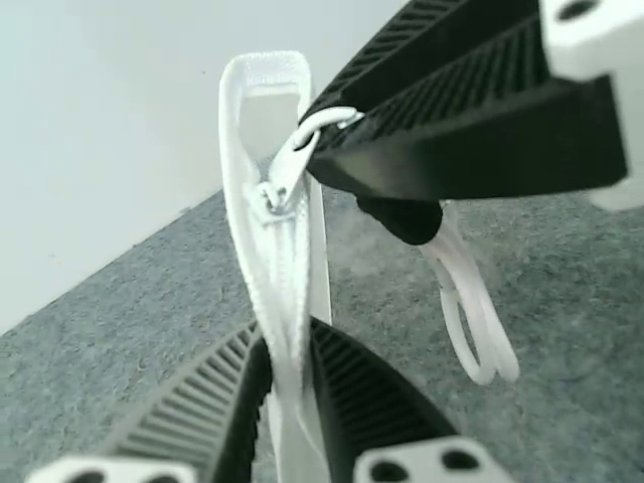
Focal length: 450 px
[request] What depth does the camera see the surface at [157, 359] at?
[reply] 32.5 cm
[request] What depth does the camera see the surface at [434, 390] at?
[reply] 25.0 cm
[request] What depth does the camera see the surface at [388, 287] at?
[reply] 30.7 cm
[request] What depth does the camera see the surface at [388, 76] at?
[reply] 11.3 cm
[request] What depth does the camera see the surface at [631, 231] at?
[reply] 28.0 cm
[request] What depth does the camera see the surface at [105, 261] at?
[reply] 43.8 cm
